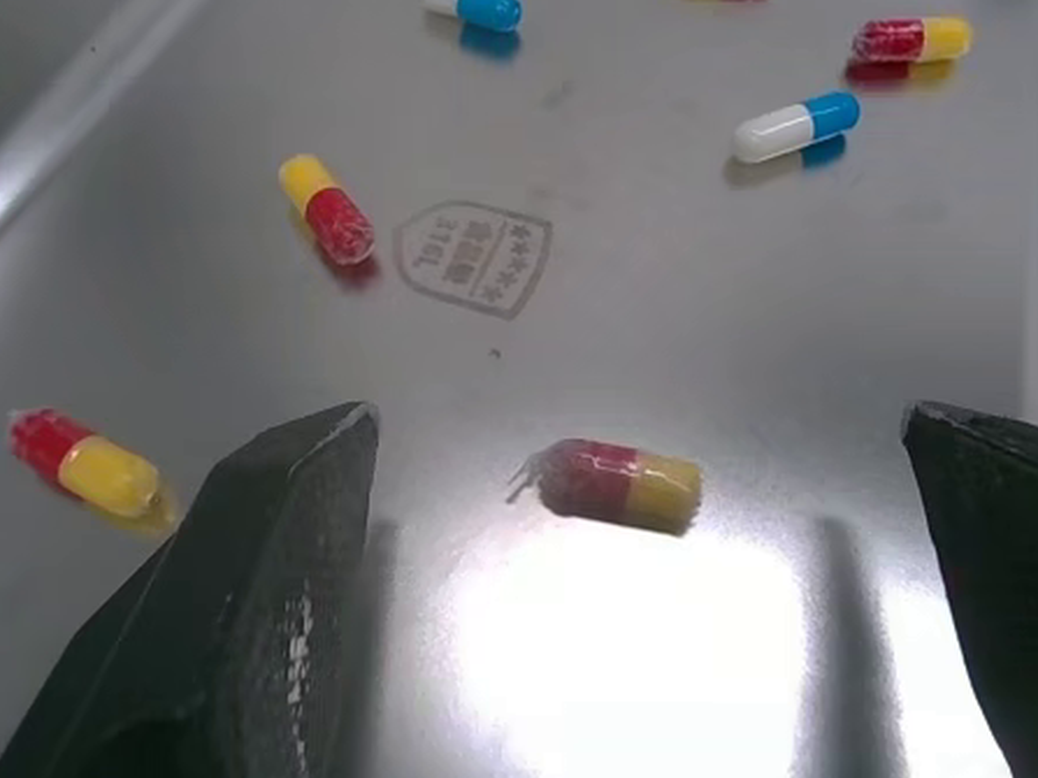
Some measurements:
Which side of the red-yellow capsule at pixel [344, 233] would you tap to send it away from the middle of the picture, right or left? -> right
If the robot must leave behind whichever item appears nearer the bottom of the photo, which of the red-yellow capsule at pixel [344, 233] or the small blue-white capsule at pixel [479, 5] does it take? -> the small blue-white capsule
